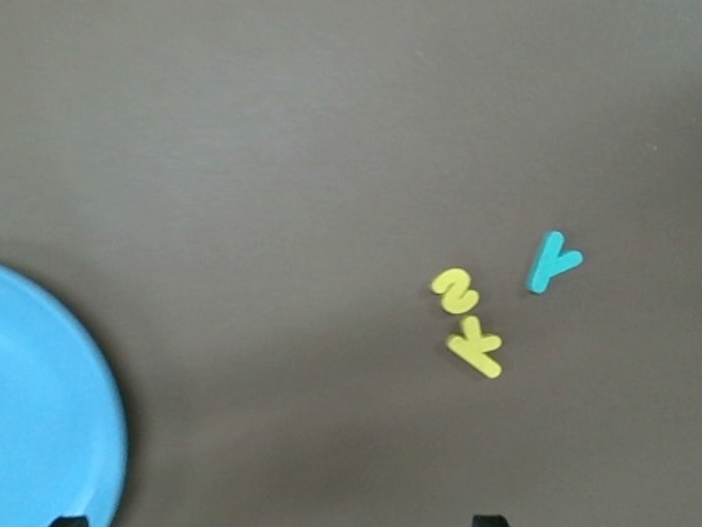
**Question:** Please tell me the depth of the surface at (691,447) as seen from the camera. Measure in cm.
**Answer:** 37.7 cm

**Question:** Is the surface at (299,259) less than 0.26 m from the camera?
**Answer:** no

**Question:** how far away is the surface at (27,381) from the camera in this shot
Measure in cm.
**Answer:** 32.9 cm

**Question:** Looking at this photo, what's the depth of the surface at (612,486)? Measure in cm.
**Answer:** 37.3 cm

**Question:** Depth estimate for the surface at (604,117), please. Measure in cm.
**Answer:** 36.3 cm

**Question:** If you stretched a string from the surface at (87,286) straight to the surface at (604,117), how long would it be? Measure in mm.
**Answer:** 295 mm

